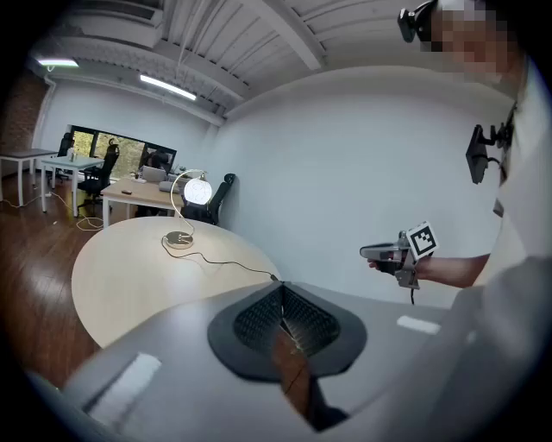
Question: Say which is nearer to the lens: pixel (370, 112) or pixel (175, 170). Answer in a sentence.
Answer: The nearer to the camera, of pixel (370, 112) and pixel (175, 170), is pixel (370, 112).

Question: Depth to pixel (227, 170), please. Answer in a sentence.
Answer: The distance from the camera to pixel (227, 170) is 207.3 cm.

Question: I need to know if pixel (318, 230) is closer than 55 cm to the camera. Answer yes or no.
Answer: No

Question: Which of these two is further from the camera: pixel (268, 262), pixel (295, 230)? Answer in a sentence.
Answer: Seen from the camera, of pixel (268, 262) and pixel (295, 230) the further one is pixel (295, 230).

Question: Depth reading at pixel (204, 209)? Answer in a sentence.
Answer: The photo places pixel (204, 209) at a depth of 159.6 cm.

